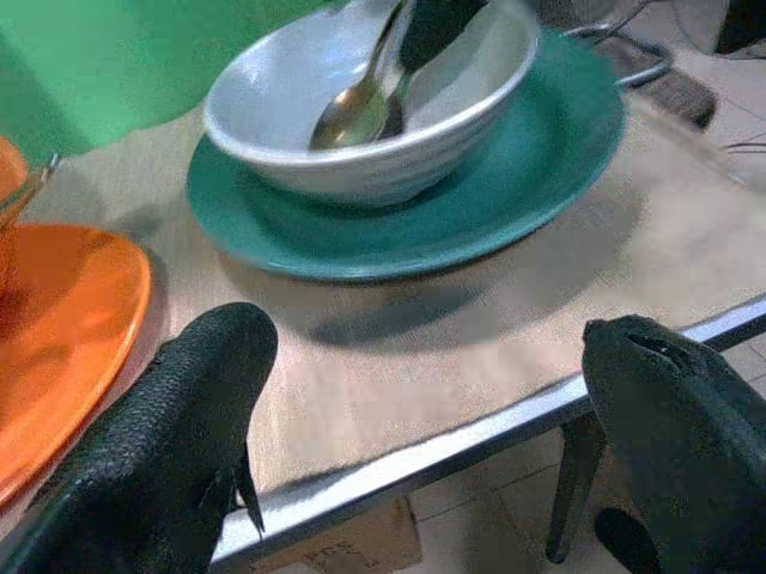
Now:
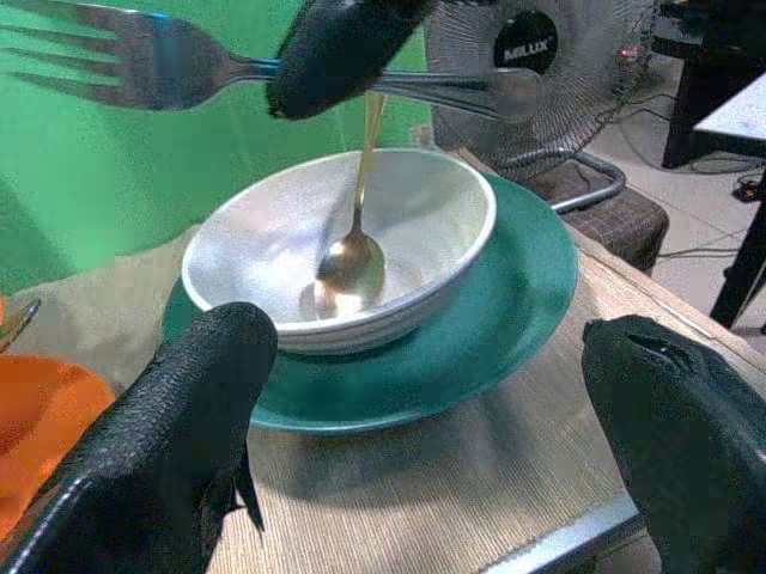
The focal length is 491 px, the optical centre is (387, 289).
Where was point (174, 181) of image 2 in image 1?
[186, 45]
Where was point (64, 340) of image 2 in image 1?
[90, 211]
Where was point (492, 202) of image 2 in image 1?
[532, 40]
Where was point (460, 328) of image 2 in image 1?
[492, 185]
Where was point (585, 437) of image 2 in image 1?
[620, 287]
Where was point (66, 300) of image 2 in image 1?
[88, 174]
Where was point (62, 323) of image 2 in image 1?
[87, 195]
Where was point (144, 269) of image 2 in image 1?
[163, 142]
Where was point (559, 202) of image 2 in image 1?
hidden
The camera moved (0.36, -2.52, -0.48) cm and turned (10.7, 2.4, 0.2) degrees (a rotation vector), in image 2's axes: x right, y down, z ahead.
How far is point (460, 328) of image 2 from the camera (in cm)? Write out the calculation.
Same point in image 1: (492, 185)
Lens distortion: small
Corrected for the turn = (492, 185) rotated by (-10.7, -2.4, -0.2) degrees = (468, 278)
Shift in y = 278 - 328 = -50 px
Pixels from centre = 278 - 289 = -11 px
Depth = (focal length * move down - pixels from centre * move ahead) / shift = (491 * (-2.52) - (-11) * (-0.48)) / (-50) = (-1237.32 - 5.28) / (-50) = -1242.6 / (-50) = 24.9 cm
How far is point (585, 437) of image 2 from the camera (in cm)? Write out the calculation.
Same point in image 1: (620, 287)
Lens distortion: small
Corrected for the turn = (620, 287) rotated by (-10.7, -2.4, -0.2) degrees = (599, 378)
Shift in y = 378 - 437 = -59 px
Pixels from centre = 378 - 289 = 89 px
Depth = (focal length * move down - pixels from centre * move ahead) / shift = (491 * (-2.52) - 89 * (-0.48)) / (-59) = (-1237.32 - (-42.72)) / (-59) = -1194.6 / (-59) = 20.2 cm
